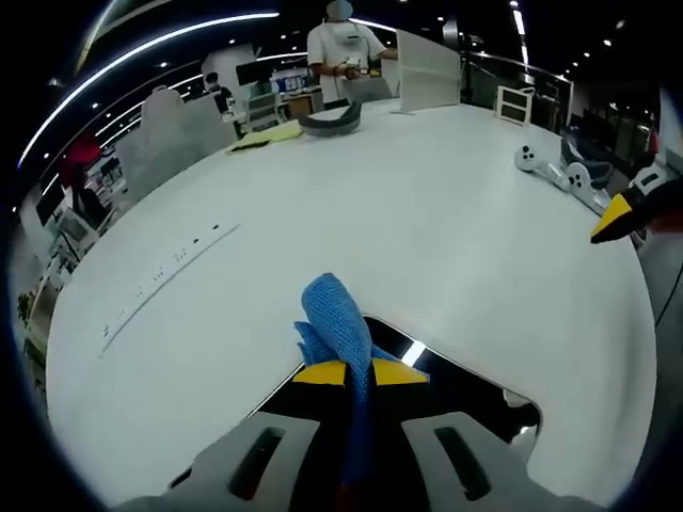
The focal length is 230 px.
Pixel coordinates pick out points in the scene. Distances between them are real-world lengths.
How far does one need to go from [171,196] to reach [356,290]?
0.542 meters

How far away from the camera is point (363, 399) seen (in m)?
0.087

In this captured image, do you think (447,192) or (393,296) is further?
(447,192)

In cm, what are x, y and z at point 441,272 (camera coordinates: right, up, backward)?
(7.2, -0.9, -17.7)

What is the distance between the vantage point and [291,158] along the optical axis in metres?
0.411

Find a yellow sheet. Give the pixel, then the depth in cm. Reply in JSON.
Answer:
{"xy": [264, 136], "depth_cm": 61.1}

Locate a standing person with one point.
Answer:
(344,52)

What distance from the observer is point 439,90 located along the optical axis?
81.2 cm

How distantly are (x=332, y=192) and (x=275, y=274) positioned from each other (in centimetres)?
14.3

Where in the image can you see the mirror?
(469, 394)

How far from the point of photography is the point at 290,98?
3.345 m

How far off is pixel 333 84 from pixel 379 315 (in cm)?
129.7

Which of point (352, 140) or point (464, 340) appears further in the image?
point (352, 140)

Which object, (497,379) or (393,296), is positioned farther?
(393,296)

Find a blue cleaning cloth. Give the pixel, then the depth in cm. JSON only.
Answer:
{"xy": [334, 321], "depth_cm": 11.3}

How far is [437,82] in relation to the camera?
771 mm

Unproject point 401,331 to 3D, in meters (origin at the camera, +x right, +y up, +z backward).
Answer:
(0.032, -0.047, -0.145)

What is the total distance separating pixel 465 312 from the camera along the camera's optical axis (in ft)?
0.487

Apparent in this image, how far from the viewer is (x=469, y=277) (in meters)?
0.169

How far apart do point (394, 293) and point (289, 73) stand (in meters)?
6.064

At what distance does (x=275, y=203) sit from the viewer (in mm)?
282

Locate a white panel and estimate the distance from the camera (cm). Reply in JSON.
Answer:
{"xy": [428, 74], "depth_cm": 69.9}
